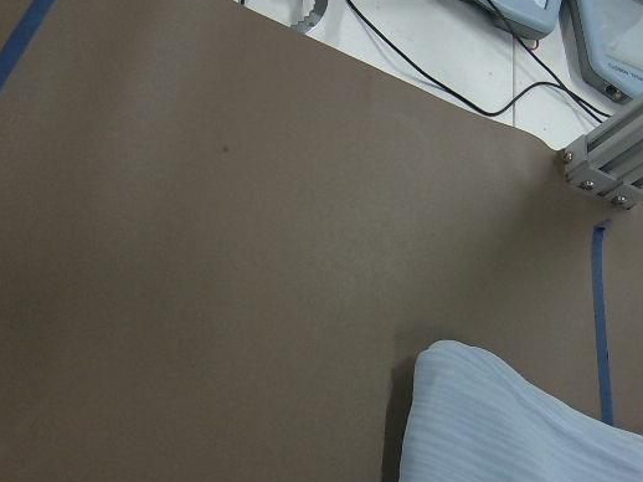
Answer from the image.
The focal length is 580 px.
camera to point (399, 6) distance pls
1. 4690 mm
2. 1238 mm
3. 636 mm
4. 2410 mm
3
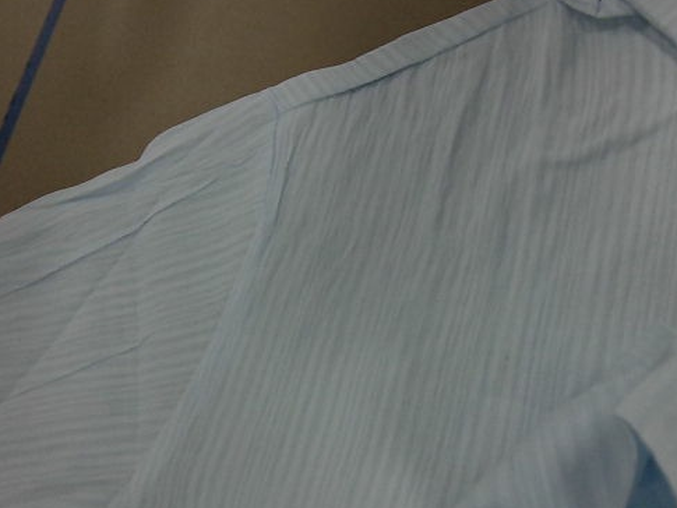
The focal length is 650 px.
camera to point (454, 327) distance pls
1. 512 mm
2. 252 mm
2
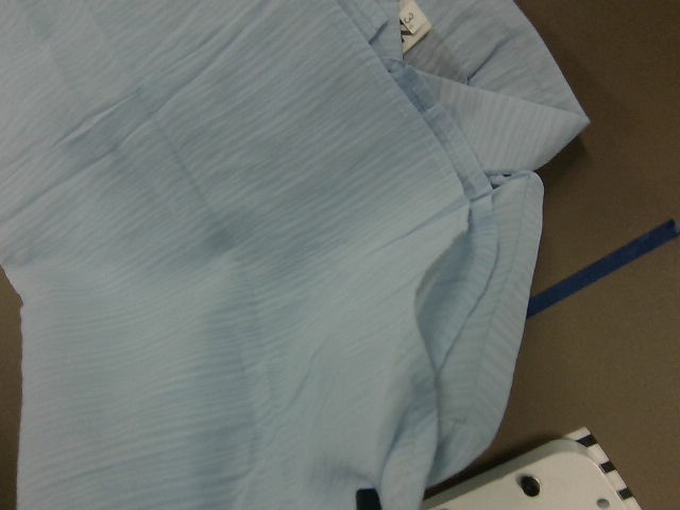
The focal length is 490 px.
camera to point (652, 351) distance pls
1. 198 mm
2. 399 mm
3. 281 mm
3
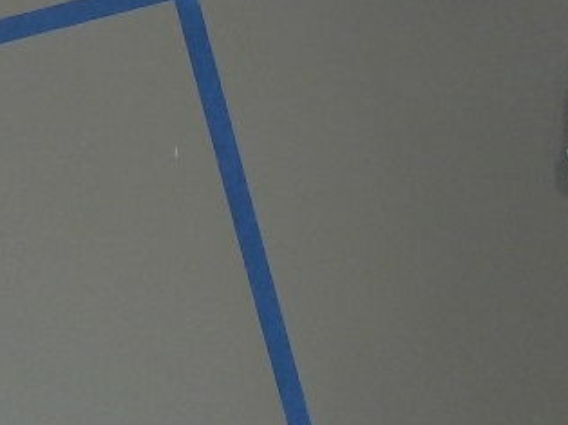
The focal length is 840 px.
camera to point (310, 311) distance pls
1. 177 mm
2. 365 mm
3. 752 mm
2
